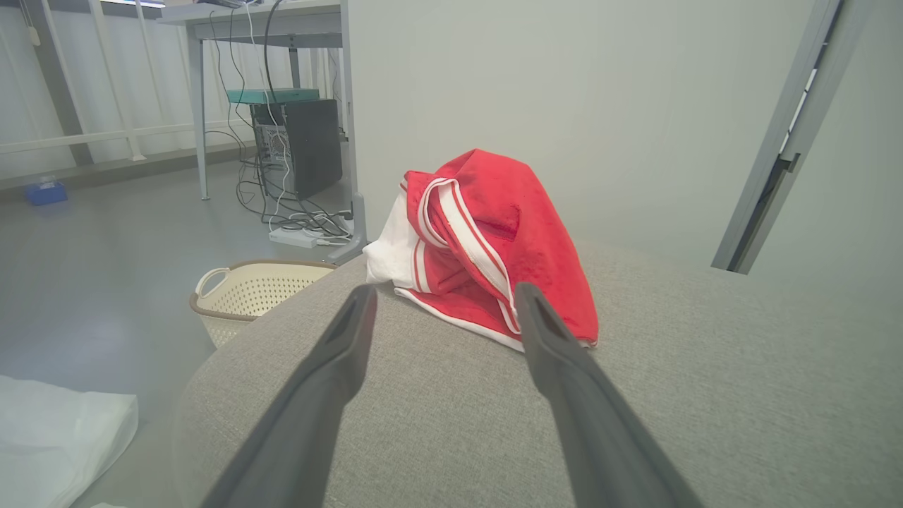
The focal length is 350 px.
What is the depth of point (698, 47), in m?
0.580
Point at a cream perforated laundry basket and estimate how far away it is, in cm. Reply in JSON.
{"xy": [262, 281], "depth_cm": 91.5}
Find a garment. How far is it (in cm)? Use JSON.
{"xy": [475, 238], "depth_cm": 29.6}
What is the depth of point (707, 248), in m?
0.692
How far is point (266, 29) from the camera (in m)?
0.975
